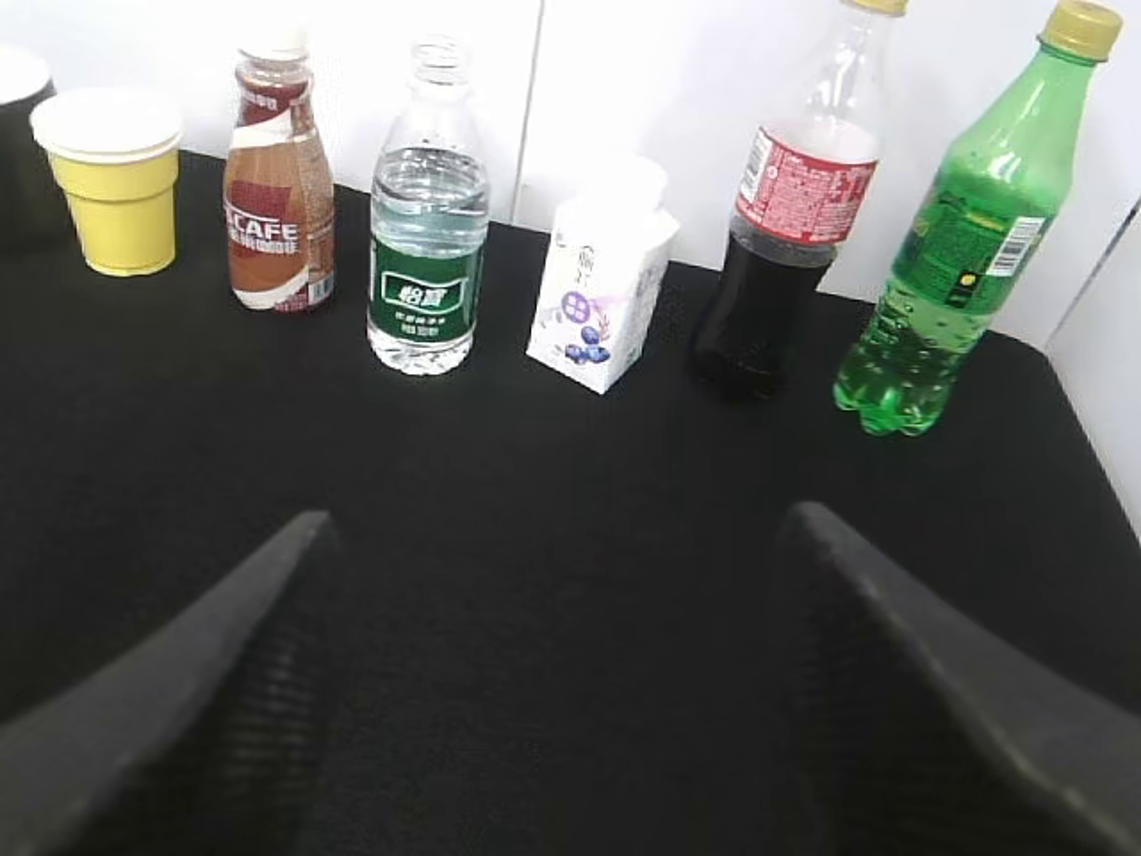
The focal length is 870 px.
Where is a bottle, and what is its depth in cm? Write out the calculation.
Pixel: (985, 218)
Edge pixels: (931, 189), (1037, 248)
Span in pixels = √((1037 - 931)² + (248 - 189)²) = 121 px
True span ≈ 5.7 cm
Distance from the camera = focal length · true span / span in pixels = 870 · 5.7 / 121 = 41.0 cm
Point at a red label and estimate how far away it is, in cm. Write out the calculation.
Pixel: (797, 197)
Edge pixels: (746, 178), (859, 207)
Span in pixels = √((859 - 746)² + (207 - 178)²) = 117 px
True span ≈ 5.7 cm
Distance from the camera = focal length · true span / span in pixels = 870 · 5.7 / 117 = 42.4 cm
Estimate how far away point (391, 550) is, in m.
0.381
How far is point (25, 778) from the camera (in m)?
0.065
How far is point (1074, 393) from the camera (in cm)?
58.9
